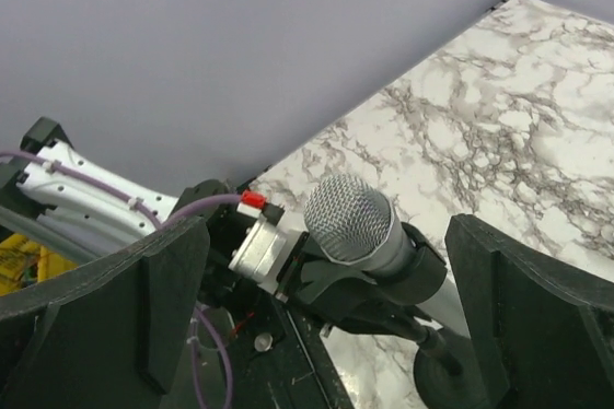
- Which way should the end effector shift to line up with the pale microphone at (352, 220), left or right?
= right
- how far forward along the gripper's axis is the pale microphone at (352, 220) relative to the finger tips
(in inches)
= 1.8
